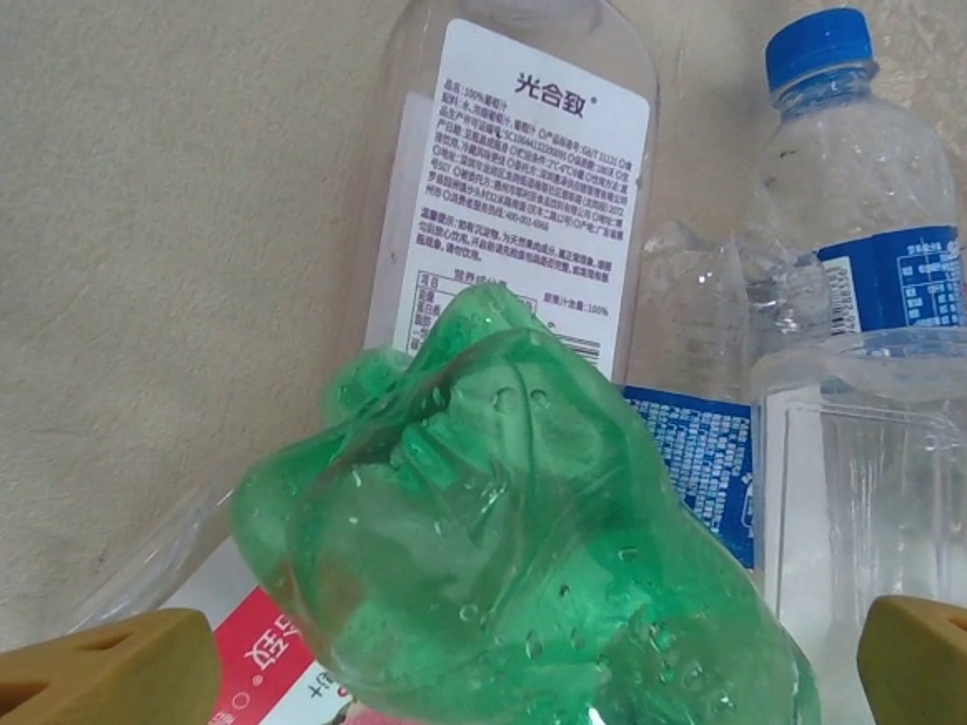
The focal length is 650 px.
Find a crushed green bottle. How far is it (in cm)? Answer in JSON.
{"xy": [516, 549], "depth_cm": 8.0}
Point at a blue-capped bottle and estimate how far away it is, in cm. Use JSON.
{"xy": [849, 183], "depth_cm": 18.6}
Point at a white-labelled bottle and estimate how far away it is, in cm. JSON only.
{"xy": [498, 183], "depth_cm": 14.1}
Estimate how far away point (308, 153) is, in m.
0.16
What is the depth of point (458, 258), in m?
0.14
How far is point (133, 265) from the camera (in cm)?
14.8
